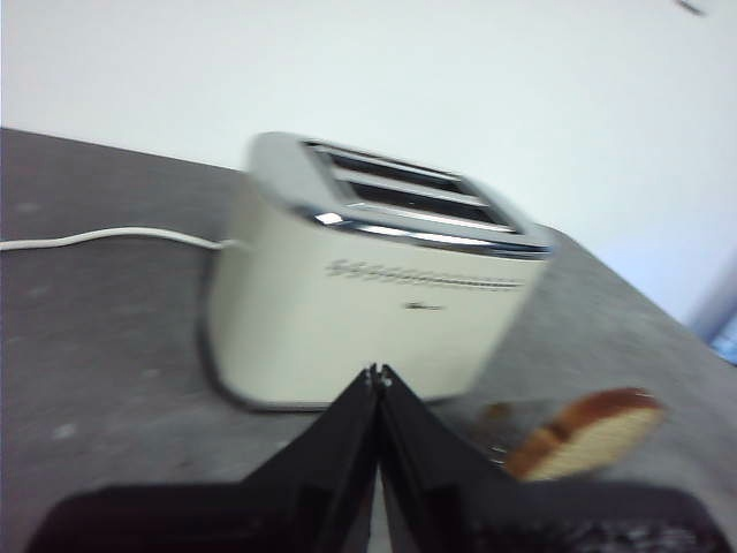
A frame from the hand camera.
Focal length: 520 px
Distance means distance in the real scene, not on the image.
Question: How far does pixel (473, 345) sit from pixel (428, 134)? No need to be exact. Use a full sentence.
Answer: The real-world distance between pixel (428, 134) and pixel (473, 345) is approximately 0.56m.

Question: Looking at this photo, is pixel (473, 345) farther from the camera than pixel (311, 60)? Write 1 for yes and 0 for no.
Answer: 0

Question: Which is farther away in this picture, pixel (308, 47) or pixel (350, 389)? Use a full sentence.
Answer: Comparing how far pixel (308, 47) and pixel (350, 389) are from the camera, the farther is pixel (308, 47).

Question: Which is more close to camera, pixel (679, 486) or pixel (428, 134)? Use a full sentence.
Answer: Of pixel (679, 486) and pixel (428, 134), nearest the camera position is pixel (679, 486).

